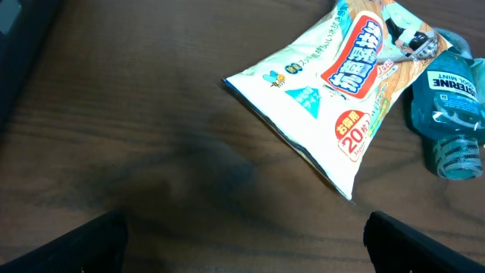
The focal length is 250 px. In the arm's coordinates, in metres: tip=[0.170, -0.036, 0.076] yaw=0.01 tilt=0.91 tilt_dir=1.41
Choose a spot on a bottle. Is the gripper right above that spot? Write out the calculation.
Bottle: pixel (447, 113)
Where the gripper would land: (215, 235)
Error right in the picture ≈ 0.203 m
Error up in the picture ≈ 0.107 m
Picture right, in the arm's axes = (cos(yaw), sin(yaw)) = (cos(0.01), sin(0.01)) = (1.000, 0.010)
Picture up, in the arm's axes = (-sin(yaw), cos(yaw)) = (-0.010, 1.000)
Move = error right × picture right + error up × picture up = 0.203 × (1.000, 0.010) + 0.107 × (-0.010, 1.000) = (0.202, 0.109) m
Target = tip + move = (0.170, -0.036) + (0.202, 0.109) = (0.372, 0.073) m
Distance to move = √(0.202² + 0.109²) = 0.230 m
Lined up (within 0.02 m)? 0.230 ≥ 0.02, so no
